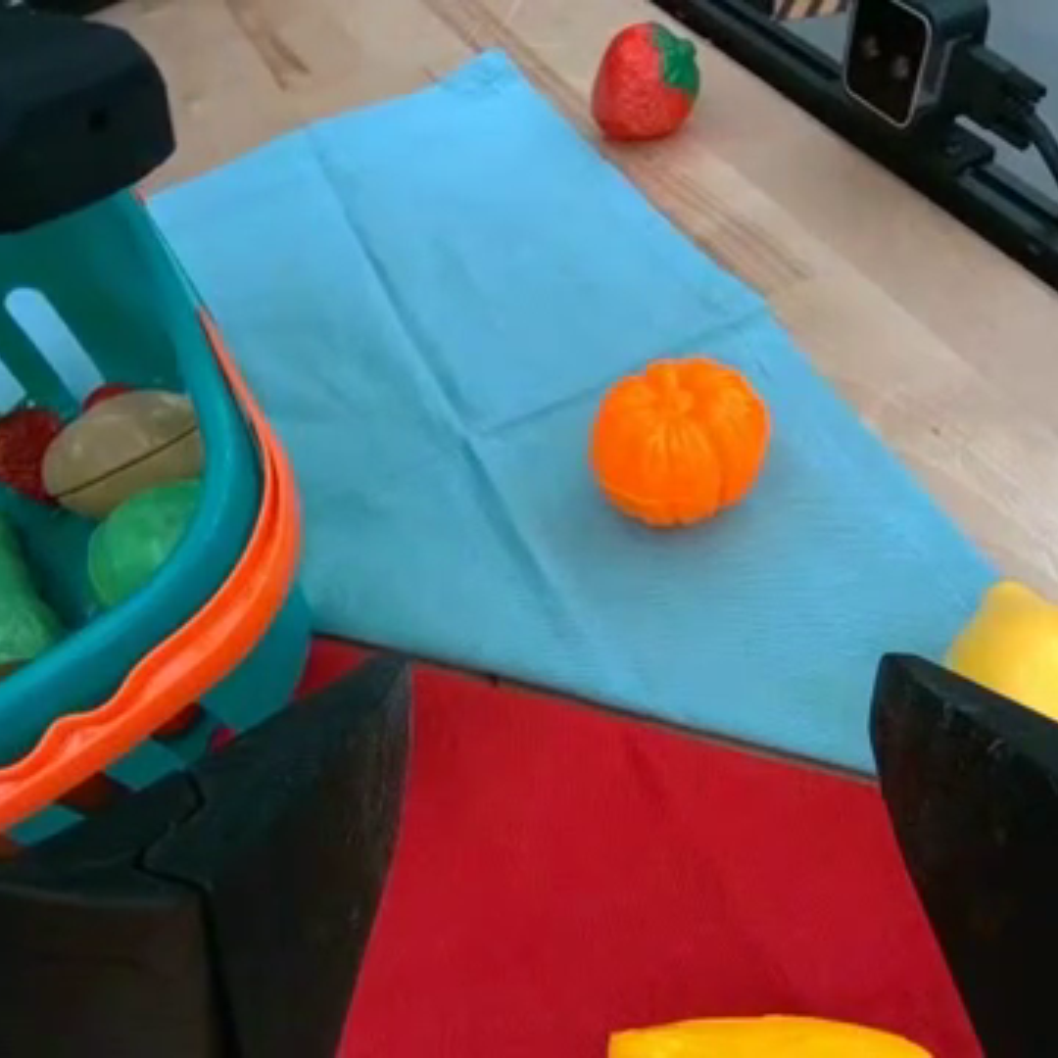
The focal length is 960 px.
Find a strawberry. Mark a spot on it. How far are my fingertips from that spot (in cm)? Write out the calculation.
Where the fingertips would meet: pixel (649, 707), depth: about 11.0 cm
Strawberry: pixel (648, 83), depth: about 39.0 cm
Forward = object depth - fingertip depth = 39.0 - 11.0 = 28.0 cm
Right of the fingertips: about 2.5 cm
Down from the fingertips: about -20.7 cm
Total distance = sqrt(forward^2 + right^2 + down^2) = sqrt(28.0^2 + 2.5^2 + (-20.7)^2) = 34.9 cm
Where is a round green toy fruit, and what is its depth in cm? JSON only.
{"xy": [136, 533], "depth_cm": 26.2}
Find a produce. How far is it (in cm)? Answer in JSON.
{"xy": [1, 627], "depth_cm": 27.7}
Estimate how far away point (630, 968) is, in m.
0.22
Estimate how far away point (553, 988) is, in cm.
21.9
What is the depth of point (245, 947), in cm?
6.3
